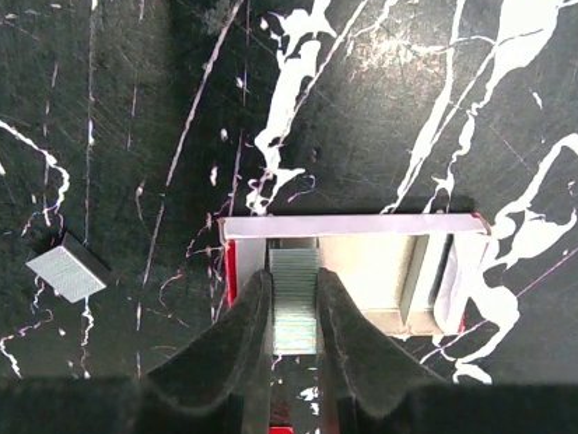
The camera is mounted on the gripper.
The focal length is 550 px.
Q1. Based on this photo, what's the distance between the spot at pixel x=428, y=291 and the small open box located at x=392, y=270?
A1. 1.3 centimeters

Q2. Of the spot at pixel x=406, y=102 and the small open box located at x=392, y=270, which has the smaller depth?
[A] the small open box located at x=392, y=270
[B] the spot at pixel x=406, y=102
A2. B

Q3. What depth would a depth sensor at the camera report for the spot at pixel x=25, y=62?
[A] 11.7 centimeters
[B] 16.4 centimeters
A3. A

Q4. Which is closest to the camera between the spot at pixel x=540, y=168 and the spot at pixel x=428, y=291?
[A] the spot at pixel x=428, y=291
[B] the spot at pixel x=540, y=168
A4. B

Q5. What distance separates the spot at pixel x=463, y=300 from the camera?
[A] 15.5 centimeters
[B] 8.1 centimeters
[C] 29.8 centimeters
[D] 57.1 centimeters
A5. A

